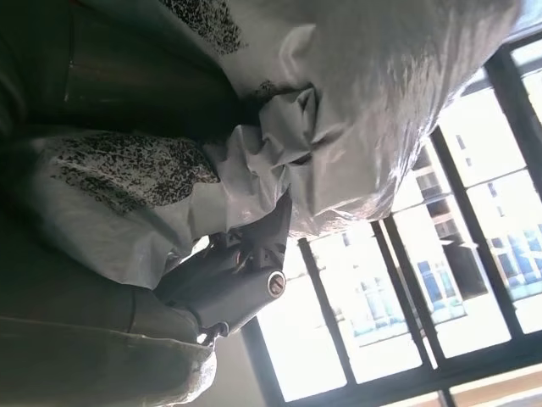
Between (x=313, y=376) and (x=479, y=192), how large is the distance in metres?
1.51

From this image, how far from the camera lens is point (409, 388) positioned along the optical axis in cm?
217.5

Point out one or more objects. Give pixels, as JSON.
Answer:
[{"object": "crumpled package", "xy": [367, 102]}]

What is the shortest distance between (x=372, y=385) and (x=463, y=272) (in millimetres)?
869

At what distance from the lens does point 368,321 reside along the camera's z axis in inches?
90.41

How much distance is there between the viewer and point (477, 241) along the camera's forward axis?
7.228 ft

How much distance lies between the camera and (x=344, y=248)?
2.34 meters

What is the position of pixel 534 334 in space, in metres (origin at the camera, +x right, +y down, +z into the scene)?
(1.463, 0.729, 2.087)

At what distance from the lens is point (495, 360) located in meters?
2.11

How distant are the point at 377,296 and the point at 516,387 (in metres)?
0.87

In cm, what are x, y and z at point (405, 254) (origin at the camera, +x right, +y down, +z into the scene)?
(81.7, 31.5, 227.5)

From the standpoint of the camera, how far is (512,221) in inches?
85.12

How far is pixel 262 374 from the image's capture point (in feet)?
7.63

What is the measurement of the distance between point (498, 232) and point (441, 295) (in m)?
0.49

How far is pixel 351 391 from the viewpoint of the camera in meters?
2.23
